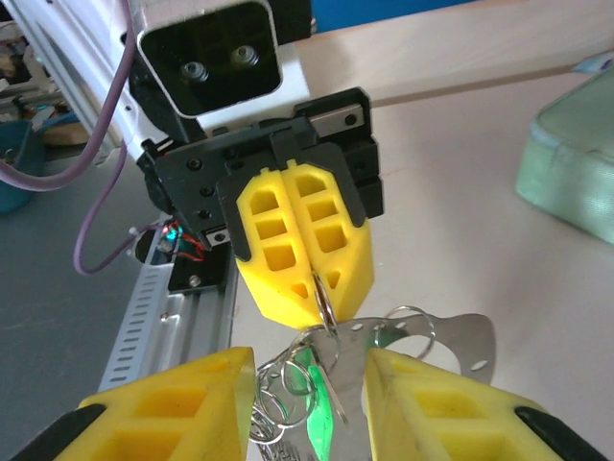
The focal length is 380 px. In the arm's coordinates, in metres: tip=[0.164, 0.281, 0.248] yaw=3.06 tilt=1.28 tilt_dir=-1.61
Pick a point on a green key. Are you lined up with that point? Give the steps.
Green key: at (324, 408)
Spot straight below the gripper: (330, 427)
Gap right in the image ≈ -0.001 m
Gap up in the image ≈ 0.005 m
Image right, in the arm's axes = (cos(yaw), sin(yaw)) = (cos(3.06), sin(3.06)) = (-0.997, 0.082)
Image up, in the arm's axes = (-sin(yaw), cos(yaw)) = (-0.082, -0.997)
Move = gap right * image right + gap up * image up = -0.001 * (-0.997, 0.082) + 0.005 * (-0.082, -0.997) = (0.001, -0.005) m
Goal = tip + move = (0.164, 0.281) + (0.001, -0.005) = (0.165, 0.276) m
Length of the move = sqrt(0.001^2 + (-0.005)^2) = 0.005 m
Lined up (within 0.02 m)? 0.005 < 0.02, so yes
